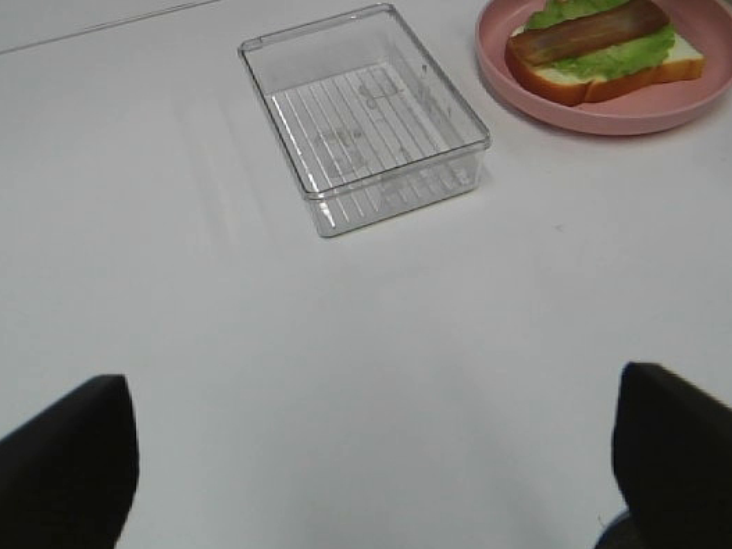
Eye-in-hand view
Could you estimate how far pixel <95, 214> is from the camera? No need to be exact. 50 centimetres
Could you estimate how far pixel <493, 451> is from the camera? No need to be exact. 37 centimetres
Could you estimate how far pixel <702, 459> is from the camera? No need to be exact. 9 centimetres
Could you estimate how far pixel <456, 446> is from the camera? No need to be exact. 37 centimetres
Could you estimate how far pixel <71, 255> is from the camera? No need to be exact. 48 centimetres
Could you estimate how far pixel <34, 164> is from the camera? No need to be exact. 54 centimetres
